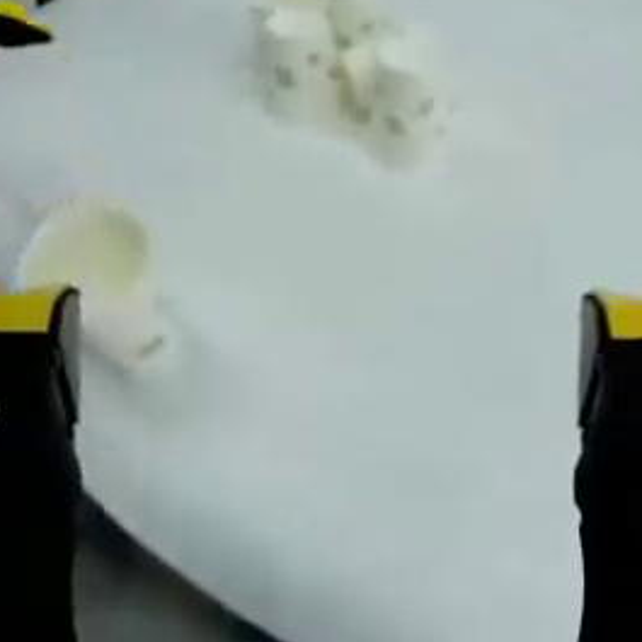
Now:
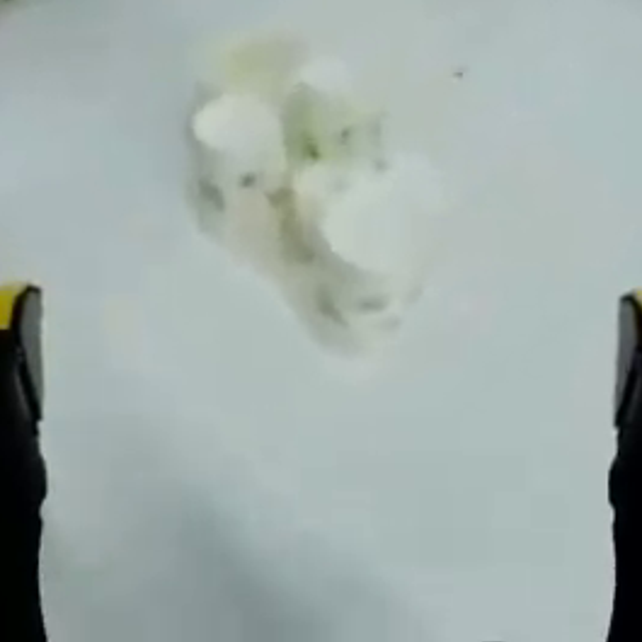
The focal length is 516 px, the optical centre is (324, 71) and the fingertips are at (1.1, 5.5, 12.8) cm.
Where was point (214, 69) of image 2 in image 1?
out of view
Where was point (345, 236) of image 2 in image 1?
[398, 57]
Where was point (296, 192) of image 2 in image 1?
[347, 67]
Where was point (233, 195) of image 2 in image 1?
[304, 73]
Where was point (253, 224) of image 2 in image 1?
[319, 94]
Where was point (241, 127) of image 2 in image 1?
[301, 24]
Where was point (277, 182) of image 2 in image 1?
[332, 62]
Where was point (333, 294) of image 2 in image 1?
[392, 111]
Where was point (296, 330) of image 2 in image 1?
[368, 160]
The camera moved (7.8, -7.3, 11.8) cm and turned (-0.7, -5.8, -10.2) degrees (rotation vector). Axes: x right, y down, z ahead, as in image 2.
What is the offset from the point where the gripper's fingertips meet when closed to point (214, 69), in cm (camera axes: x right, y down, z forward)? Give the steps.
Same point in image 1: out of view, so can't triangulate
Depth by eye ~ 34.1 cm
Right of the camera = (x - centre x) * depth / focal length = (214 - 324) * 34.1 / 516 = -7.3 cm
Down from the camera = (y - centre y) * depth / focal length = (69 - 71) * 34.1 / 516 = -0.1 cm
Offset = (right, down, depth) - fingertips = (-7.3, -0.1, 34.1) - (1.1, 5.5, 12.8) = (-8.4, -5.6, 21.3) cm
Between the fingers? no
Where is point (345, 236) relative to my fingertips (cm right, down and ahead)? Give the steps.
Same point in image 1: (398, 57)
Lens distortion: small
Corrected for the turn = (398, 57) rotated by (0.7, 5.8, 10.2) degrees = (454, 69)
Disparity in y = 69 - 236 = -167 px
Pixels from centre = 69 - 71 = -2 px
Depth = (focal length * move down - pixels from centre * move ahead) / disparity = (516 * (-7.3) - (-2) * 11.8) / (-167) = (-3766.8 - (-23.6)) / (-167) = -3743.2 / (-167) = 22.4 cm
Right of the camera ~ 0.9 cm
Down from the camera ~ 7.4 cm
Offset = (right, down, depth) - fingertips = (0.9, 7.4, 22.4) - (1.1, 5.5, 12.8) = (-0.2, 1.9, 9.6) cm
Between the fingers? no
